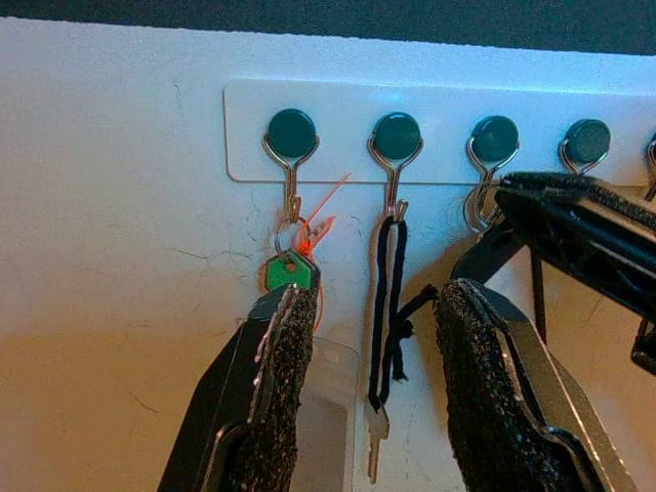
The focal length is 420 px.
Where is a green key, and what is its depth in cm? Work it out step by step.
Pixel: (285, 269)
Opposite edges: (266, 271), (317, 268)
Span in pixels = sqrt((317 - 266)**2 + (271 - 268)**2) = 51 px
Real span ~ 1.7 cm
Distance from the camera = focal length * real span / span in pixels = 420 * 1.7 / 51 = 14.0 cm
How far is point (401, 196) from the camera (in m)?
0.139
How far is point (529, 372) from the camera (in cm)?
7.0
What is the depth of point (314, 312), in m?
0.122
